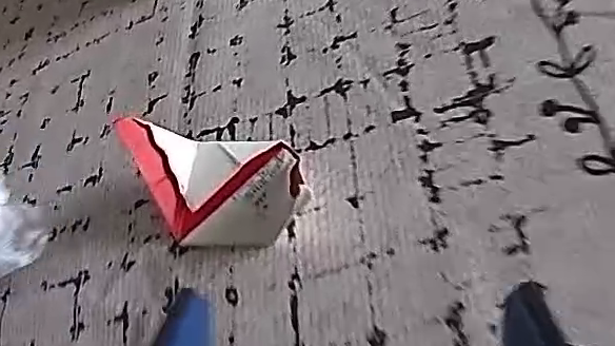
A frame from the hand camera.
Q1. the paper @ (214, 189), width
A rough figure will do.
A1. about 3 cm

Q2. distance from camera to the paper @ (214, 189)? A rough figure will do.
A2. about 20 cm

